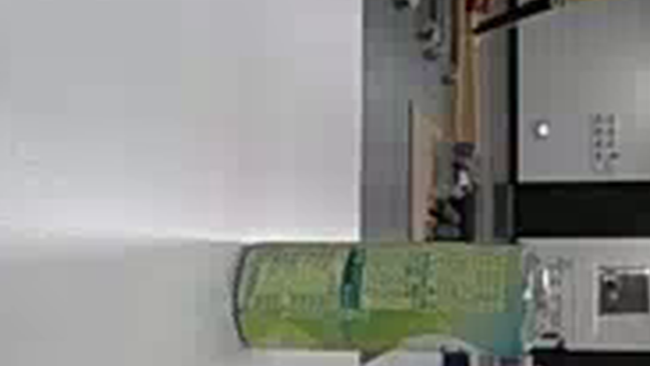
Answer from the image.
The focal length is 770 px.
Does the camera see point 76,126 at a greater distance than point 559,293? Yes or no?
no

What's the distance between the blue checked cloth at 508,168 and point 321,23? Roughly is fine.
blue checked cloth not visible

